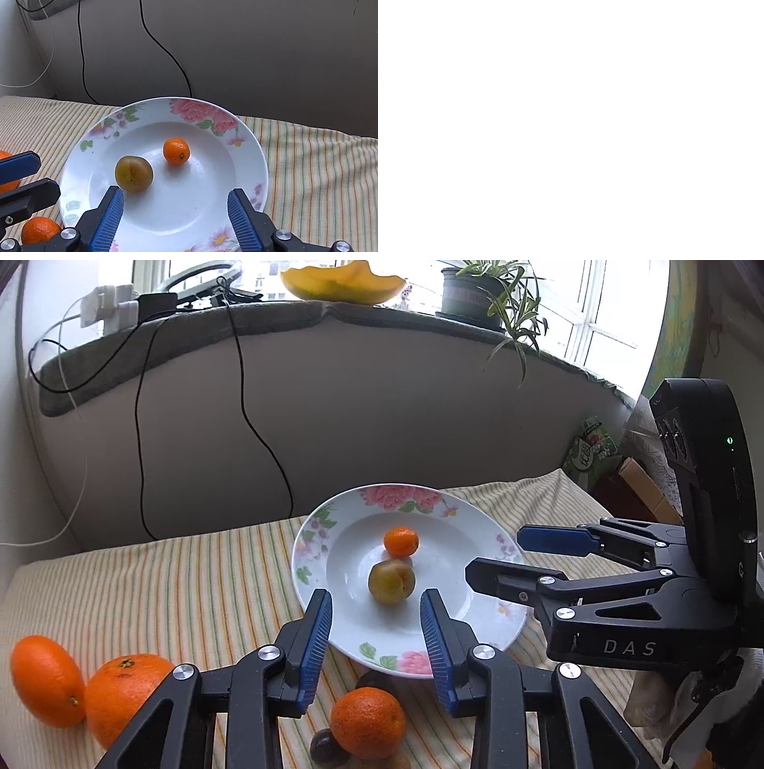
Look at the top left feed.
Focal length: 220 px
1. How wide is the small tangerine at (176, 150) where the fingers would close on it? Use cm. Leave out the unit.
2.4
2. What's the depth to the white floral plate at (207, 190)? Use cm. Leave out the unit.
18.2
